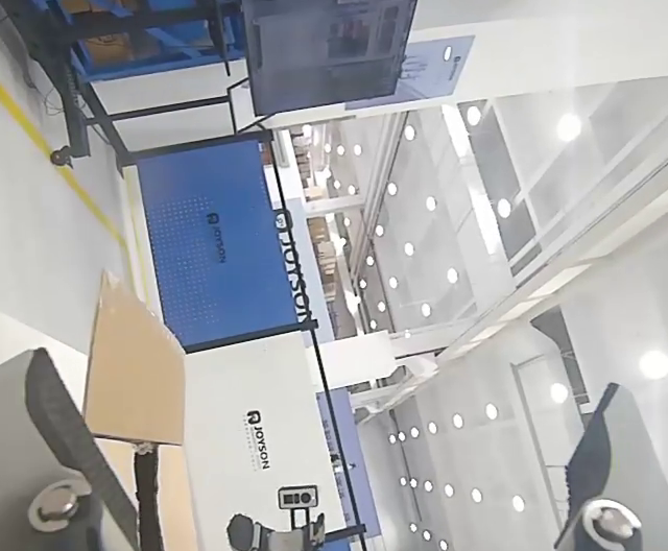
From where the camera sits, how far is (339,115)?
3.820 metres

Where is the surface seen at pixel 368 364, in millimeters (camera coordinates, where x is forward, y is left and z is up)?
(5995, -423, -1076)

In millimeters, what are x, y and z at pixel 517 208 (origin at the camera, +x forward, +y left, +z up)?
(5803, -2078, 759)

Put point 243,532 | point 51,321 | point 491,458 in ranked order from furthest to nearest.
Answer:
1. point 491,458
2. point 51,321
3. point 243,532

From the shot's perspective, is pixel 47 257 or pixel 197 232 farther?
pixel 197 232

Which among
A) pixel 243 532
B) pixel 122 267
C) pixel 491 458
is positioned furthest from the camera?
pixel 491 458

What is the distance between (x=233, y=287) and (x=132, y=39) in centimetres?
149.7

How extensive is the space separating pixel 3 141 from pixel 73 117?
549 mm

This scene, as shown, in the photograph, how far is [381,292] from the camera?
7.197 metres

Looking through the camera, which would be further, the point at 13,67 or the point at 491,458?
the point at 491,458

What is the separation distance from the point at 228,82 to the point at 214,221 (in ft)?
2.935

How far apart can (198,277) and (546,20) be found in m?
2.827

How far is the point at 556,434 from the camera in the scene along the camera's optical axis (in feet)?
18.551

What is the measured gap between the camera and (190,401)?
10.609 ft

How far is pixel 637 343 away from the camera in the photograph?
4.817m

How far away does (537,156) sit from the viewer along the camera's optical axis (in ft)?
18.004

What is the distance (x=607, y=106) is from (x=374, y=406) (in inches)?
180.50

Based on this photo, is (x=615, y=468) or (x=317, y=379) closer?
(x=615, y=468)

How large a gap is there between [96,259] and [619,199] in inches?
175.17

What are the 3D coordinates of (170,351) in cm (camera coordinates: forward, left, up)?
(50.2, 16.5, -7.6)

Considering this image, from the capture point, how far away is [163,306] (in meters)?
3.420

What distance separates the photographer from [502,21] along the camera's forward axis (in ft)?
11.100

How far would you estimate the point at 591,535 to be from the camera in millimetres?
75
